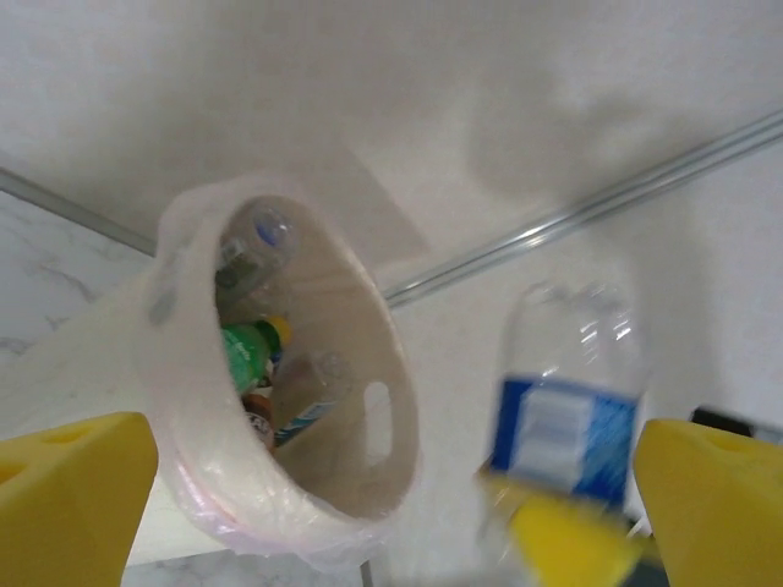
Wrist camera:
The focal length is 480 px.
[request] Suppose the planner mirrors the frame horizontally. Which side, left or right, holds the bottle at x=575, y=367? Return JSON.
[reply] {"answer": "left"}
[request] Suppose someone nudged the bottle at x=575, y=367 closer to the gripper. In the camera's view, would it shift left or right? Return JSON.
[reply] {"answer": "left"}
